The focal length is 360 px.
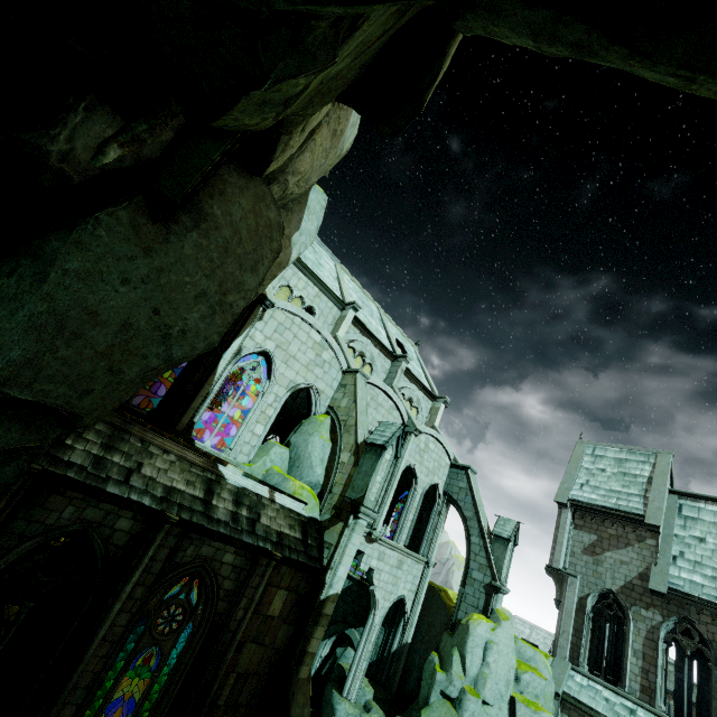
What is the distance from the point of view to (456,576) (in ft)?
262

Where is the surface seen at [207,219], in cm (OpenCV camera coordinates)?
(-279, -258, 663)

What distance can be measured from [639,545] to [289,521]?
20.8 m

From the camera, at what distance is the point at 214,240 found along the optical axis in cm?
693

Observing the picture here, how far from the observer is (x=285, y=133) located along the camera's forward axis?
6.49 metres

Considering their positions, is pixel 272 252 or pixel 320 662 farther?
pixel 320 662

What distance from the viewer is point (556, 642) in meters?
20.2

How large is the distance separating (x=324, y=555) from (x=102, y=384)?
31.1ft

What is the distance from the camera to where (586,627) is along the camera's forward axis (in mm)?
19906

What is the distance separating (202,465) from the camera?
10.8m

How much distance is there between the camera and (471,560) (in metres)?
20.5

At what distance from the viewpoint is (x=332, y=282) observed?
79.8ft

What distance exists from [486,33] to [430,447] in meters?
22.3

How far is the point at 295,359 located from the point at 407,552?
13.4 meters

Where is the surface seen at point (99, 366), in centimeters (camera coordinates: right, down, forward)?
(-458, 15, 633)

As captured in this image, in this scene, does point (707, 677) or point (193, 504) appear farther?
point (707, 677)

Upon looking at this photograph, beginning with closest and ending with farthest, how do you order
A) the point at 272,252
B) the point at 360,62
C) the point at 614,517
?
the point at 360,62 → the point at 272,252 → the point at 614,517

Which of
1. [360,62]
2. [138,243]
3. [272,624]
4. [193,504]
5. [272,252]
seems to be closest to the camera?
[360,62]

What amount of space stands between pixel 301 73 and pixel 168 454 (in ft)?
32.5

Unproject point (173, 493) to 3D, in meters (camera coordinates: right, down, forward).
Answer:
(-4.95, 3.61, 9.58)

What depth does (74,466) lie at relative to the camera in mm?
8047

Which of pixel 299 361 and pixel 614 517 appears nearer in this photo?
pixel 299 361

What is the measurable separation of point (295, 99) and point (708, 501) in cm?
3003
